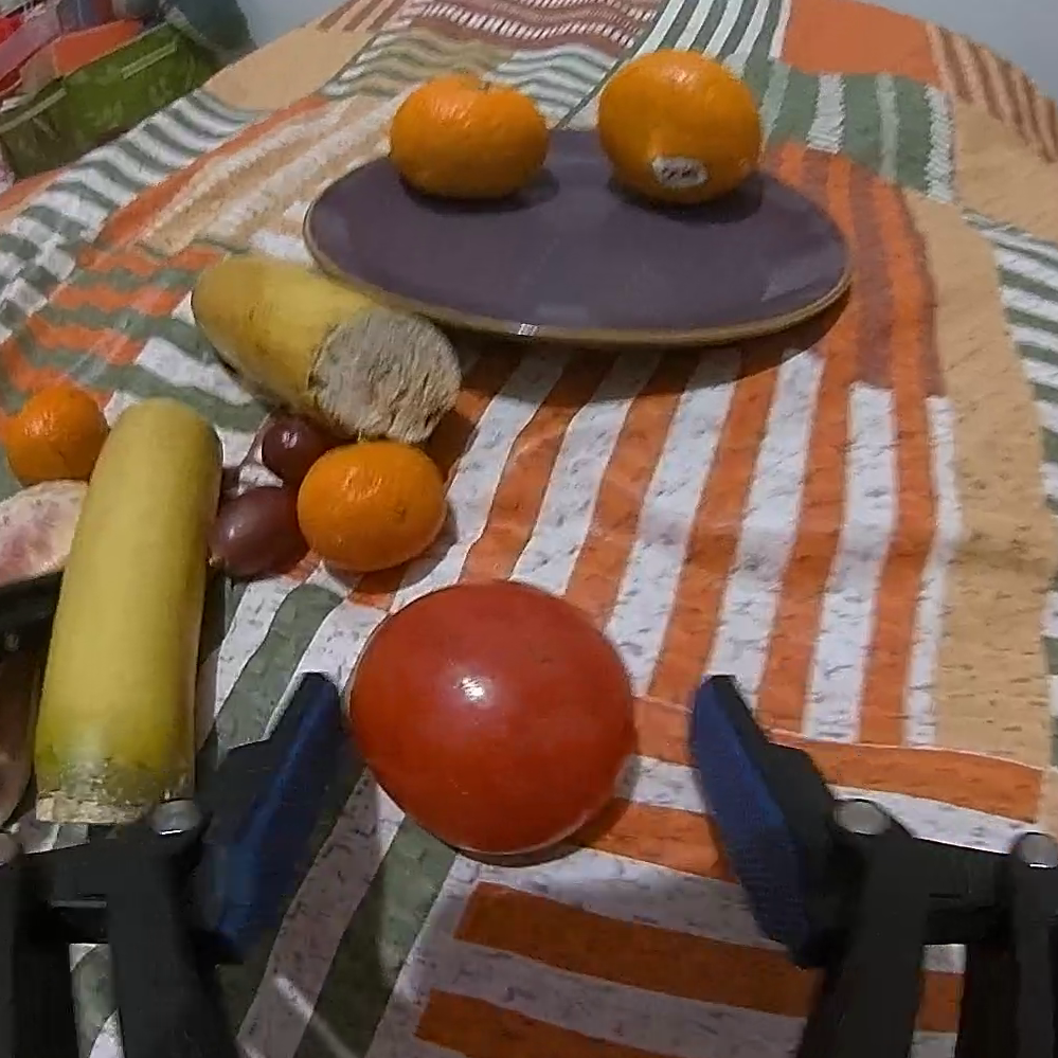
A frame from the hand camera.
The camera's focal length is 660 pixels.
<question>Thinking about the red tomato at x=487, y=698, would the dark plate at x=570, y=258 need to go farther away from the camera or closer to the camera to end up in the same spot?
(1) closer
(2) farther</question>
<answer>1</answer>
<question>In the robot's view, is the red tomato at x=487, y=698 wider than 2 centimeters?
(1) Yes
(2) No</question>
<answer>1</answer>
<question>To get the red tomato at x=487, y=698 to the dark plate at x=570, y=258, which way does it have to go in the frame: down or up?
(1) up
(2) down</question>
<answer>1</answer>
